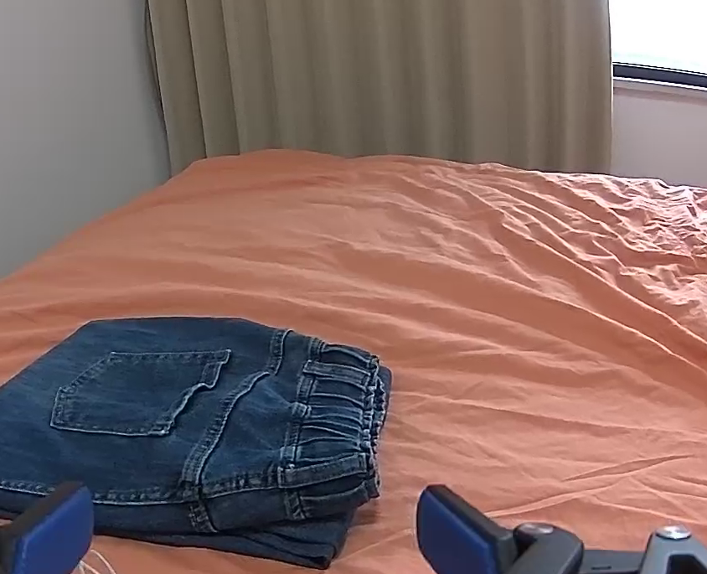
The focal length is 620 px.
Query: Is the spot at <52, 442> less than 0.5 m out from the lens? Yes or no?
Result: Yes.
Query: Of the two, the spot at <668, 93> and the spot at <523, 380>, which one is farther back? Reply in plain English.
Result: Looks like the spot at <668, 93>.
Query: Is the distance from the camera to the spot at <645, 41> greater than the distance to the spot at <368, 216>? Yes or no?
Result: Yes.
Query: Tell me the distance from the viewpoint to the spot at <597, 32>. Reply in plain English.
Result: Roughly 1.52 m.
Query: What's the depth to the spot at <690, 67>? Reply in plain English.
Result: Roughly 1.71 m.
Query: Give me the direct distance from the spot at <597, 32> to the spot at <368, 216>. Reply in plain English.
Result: approx 1.05 m
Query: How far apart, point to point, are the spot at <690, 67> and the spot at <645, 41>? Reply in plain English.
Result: 0.17 m
